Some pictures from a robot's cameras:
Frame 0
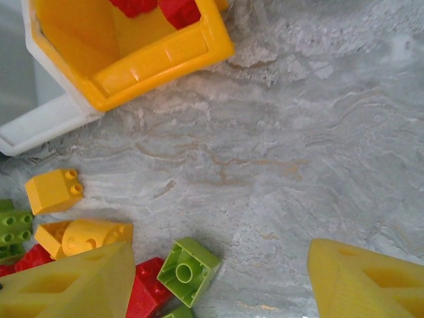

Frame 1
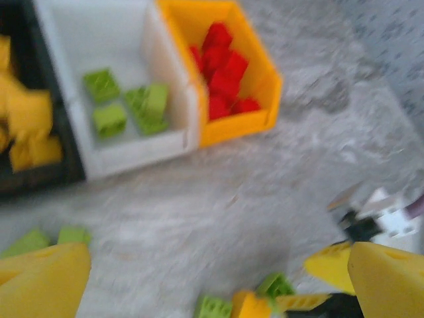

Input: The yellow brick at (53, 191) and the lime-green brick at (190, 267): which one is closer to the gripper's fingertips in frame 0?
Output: lime-green brick
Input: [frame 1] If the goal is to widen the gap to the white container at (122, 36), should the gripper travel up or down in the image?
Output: down
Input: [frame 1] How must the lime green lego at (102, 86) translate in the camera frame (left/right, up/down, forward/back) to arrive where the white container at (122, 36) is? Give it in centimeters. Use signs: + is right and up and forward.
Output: 1.4, 6.9, 2.1
